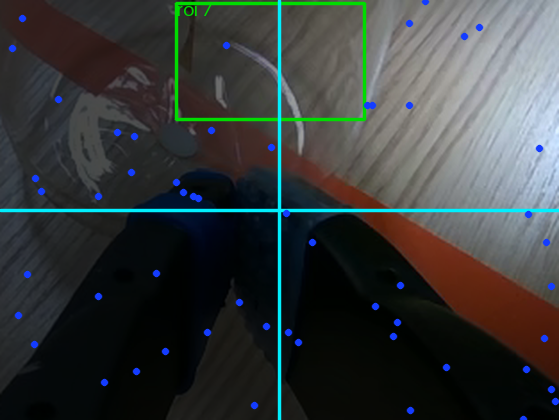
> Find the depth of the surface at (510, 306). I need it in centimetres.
approx. 19.0 centimeters
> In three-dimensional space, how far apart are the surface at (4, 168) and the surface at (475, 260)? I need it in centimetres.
approx. 13.0 centimeters
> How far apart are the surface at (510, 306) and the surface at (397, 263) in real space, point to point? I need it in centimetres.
approx. 10.3 centimeters
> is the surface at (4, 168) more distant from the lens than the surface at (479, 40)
nope
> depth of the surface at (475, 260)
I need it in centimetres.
approx. 19.6 centimeters
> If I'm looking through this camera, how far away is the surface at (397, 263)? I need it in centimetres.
approx. 9.8 centimeters
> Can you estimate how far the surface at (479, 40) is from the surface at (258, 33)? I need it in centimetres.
approx. 7.3 centimeters
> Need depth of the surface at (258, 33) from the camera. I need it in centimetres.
approx. 22.4 centimeters
